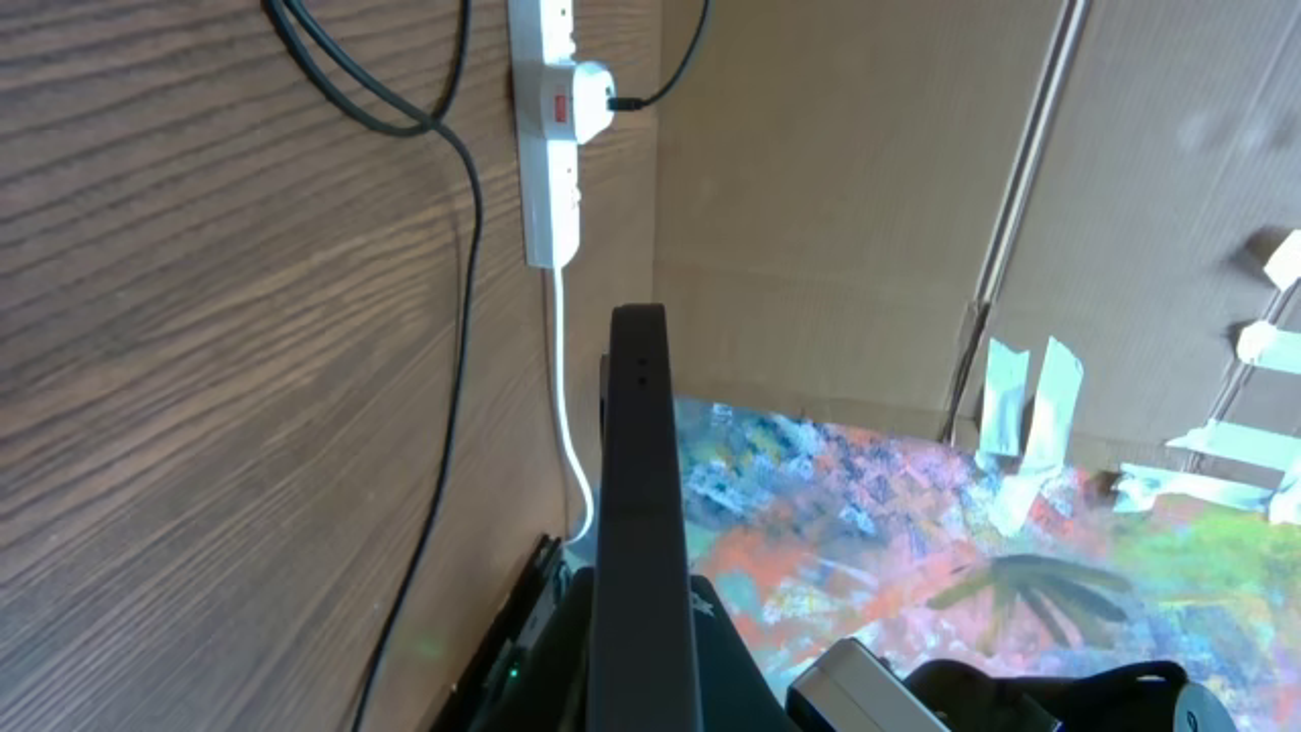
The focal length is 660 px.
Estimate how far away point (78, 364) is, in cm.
20.6
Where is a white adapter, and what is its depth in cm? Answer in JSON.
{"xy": [562, 88], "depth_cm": 43.0}
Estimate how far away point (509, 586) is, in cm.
58.4
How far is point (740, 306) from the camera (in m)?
0.910
